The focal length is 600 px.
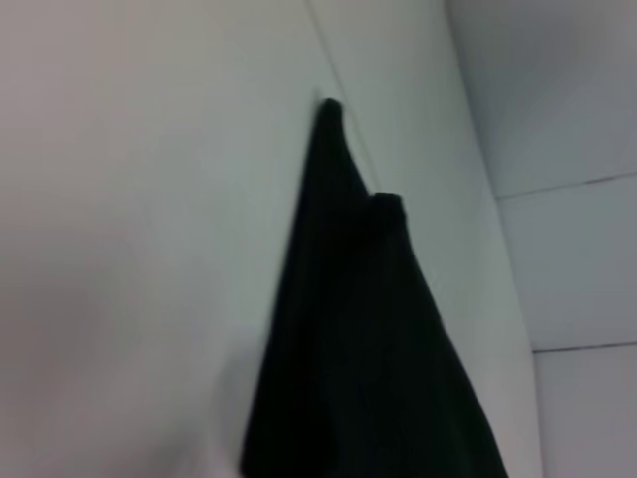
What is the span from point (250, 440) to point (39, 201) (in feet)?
0.38

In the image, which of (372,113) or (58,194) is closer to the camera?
(58,194)

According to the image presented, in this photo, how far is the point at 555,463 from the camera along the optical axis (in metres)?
1.10

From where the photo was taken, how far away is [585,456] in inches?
42.79

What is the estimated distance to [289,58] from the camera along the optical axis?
1.015 ft

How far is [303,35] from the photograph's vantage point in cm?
33.4

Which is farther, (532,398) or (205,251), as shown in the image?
(532,398)

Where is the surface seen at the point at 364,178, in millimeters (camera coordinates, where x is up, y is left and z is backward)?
(42, -34, -393)

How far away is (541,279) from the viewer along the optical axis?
115.8 cm

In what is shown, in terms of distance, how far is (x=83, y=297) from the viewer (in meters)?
0.15

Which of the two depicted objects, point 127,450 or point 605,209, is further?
point 605,209

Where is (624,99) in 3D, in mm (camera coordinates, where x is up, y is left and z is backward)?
(214, -462, -905)

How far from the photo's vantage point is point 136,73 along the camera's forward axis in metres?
0.19

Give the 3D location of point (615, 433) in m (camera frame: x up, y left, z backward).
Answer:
(-0.340, -0.542, -1.093)

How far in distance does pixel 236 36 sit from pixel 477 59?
0.74 m

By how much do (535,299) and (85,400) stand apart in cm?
115.8

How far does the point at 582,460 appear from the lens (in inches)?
42.72

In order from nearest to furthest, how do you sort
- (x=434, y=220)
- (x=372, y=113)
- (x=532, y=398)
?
(x=372, y=113) < (x=434, y=220) < (x=532, y=398)

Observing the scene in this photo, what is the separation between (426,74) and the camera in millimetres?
660

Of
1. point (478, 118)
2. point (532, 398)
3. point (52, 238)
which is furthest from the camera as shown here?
point (532, 398)

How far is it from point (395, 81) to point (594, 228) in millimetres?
690

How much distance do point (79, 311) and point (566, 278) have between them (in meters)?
1.13

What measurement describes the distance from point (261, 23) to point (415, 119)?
1.028 feet
